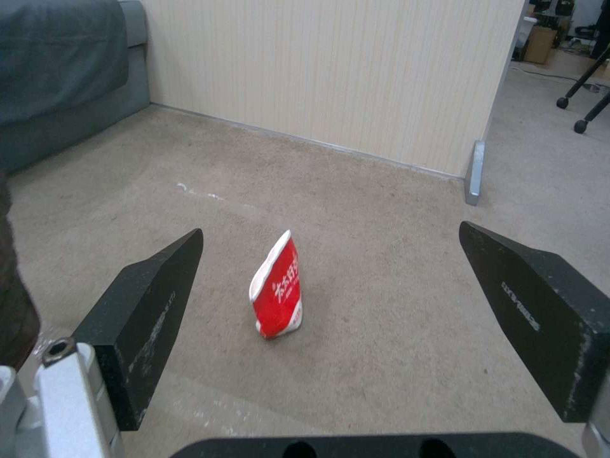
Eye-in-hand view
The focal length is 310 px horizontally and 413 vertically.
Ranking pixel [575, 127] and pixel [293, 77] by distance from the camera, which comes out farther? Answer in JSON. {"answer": "pixel [575, 127]"}
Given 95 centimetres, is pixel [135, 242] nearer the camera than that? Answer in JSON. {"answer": true}
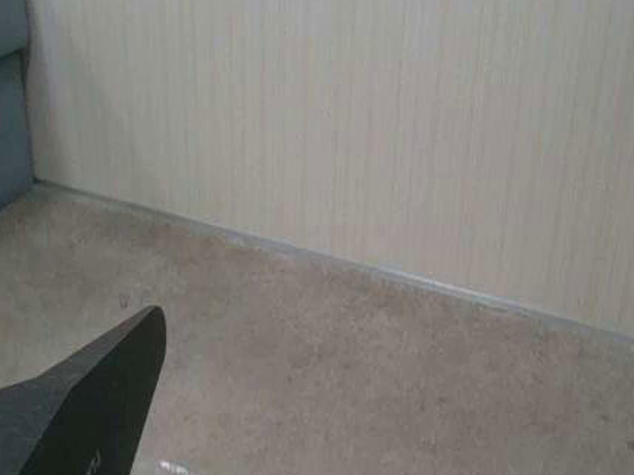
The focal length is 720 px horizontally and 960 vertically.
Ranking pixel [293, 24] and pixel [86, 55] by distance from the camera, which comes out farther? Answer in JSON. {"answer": "pixel [86, 55]"}
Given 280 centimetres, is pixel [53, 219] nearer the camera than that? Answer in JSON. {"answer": true}
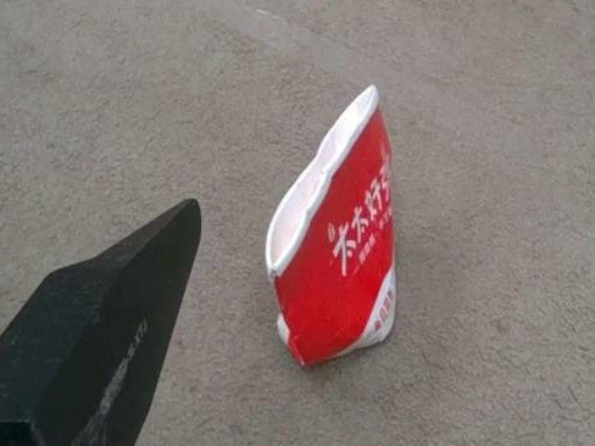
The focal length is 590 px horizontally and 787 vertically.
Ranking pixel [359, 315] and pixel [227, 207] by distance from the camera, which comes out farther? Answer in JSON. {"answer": "pixel [227, 207]"}
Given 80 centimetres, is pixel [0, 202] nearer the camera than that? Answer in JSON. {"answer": true}
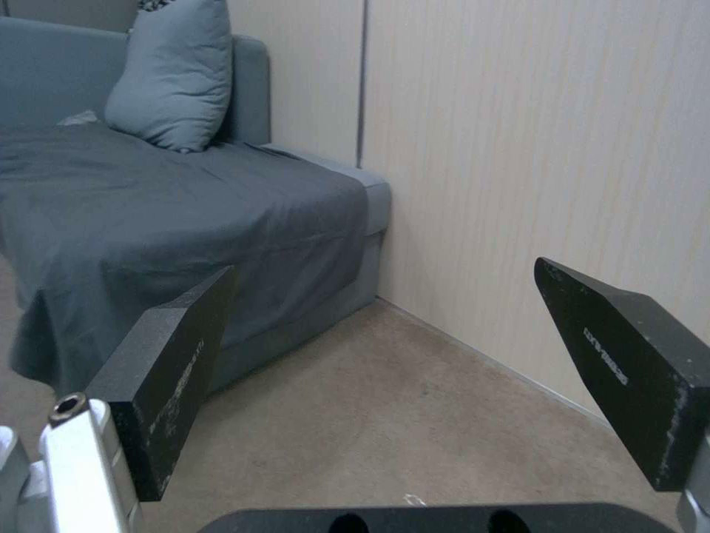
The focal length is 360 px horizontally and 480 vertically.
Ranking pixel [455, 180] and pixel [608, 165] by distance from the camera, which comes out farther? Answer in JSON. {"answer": "pixel [455, 180]"}
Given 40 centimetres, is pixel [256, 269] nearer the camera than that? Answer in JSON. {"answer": false}
